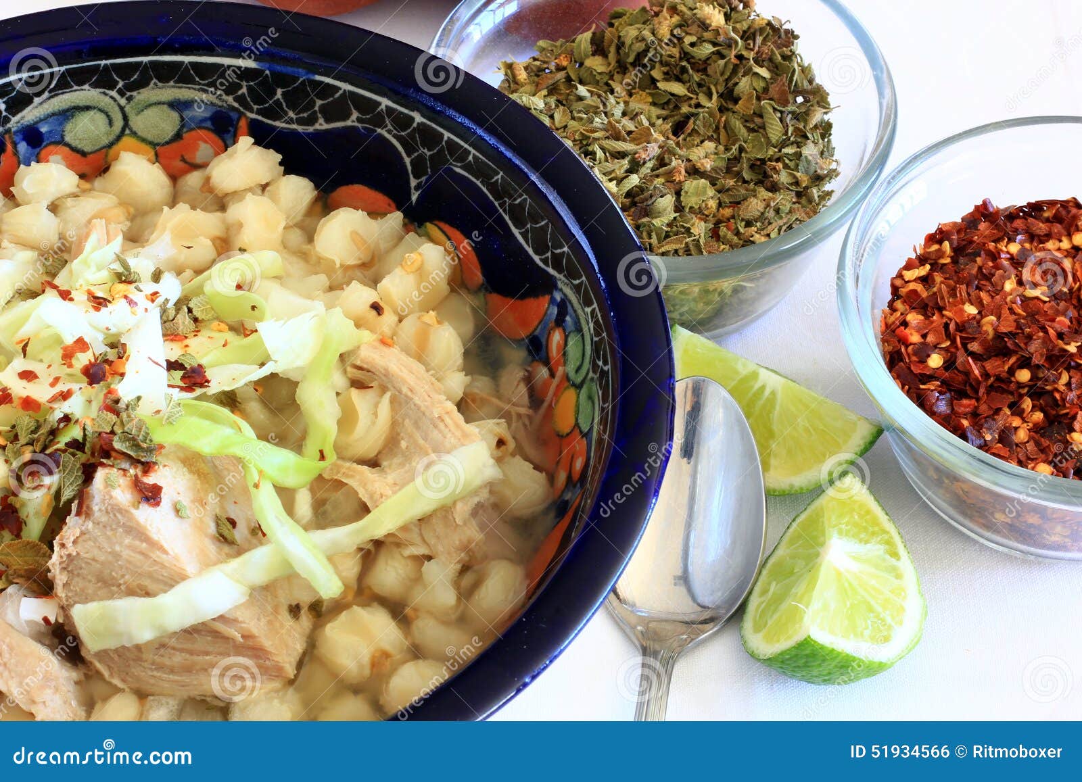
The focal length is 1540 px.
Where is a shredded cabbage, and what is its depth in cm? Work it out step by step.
Position in the image: (266, 564)
Edge pixels: (84, 641), (497, 466)
Apparent size = sqrt((497 - 84)**2 + (641 - 466)**2) = 449 px
Physical size ~ 7.9 cm
Depth = focal length * physical size / apparent size = 1540 * 7.9 / 449 = 27.1 cm
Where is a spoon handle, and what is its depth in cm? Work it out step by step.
Position in the image: (654, 684)
Edge pixels: (648, 720), (660, 649)
Apparent size = sqrt((660 - 648)**2 + (720 - 649)**2) = 72 px
Physical size ~ 1.5 cm
Depth = focal length * physical size / apparent size = 1540 * 1.5 / 72 = 32.1 cm
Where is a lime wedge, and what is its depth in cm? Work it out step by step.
Position in the image: (836, 593)
Edge pixels: (803, 679), (870, 493)
Apparent size = sqrt((870 - 803)**2 + (679 - 493)**2) = 198 px
Physical size ~ 4.0 cm
Depth = focal length * physical size / apparent size = 1540 * 4.0 / 198 = 31.1 cm
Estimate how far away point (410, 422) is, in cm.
28.8
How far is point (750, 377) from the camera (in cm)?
34.1
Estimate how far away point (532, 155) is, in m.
0.287
